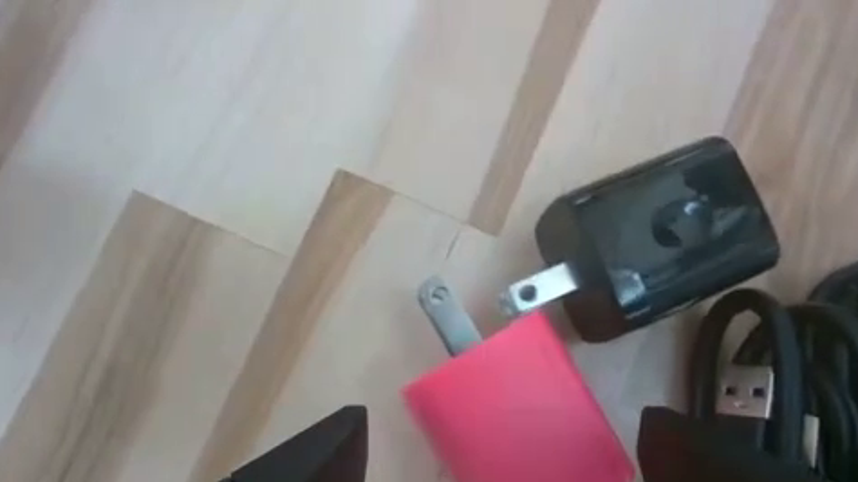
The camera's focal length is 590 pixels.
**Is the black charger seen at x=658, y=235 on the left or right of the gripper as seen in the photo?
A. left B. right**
B

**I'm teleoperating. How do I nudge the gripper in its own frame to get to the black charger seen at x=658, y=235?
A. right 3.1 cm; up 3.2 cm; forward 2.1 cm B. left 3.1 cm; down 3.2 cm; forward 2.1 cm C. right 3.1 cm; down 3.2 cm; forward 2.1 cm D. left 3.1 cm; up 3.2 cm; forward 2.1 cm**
A

